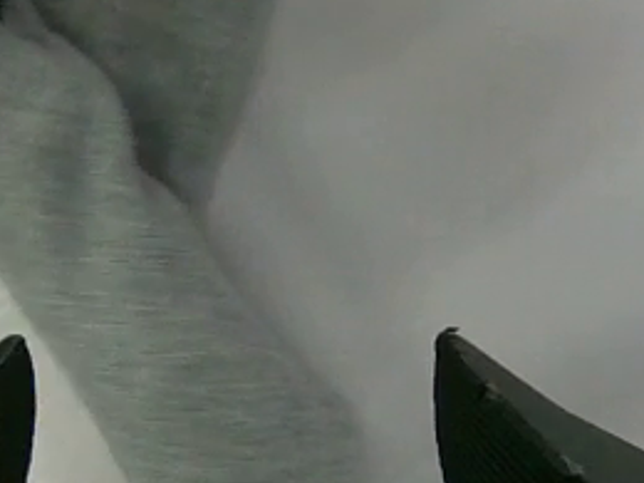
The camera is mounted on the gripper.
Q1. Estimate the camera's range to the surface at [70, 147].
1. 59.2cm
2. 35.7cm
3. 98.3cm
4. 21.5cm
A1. 4. 21.5cm

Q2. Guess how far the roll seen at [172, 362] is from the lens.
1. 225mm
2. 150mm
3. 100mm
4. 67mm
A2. 1. 225mm

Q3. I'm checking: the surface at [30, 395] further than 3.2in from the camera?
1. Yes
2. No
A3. 1. Yes

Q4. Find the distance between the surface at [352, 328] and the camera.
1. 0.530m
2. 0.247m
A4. 2. 0.247m

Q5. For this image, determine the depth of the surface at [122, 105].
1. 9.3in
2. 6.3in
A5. 1. 9.3in

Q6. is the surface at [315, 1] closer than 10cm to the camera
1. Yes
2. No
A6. 2. No

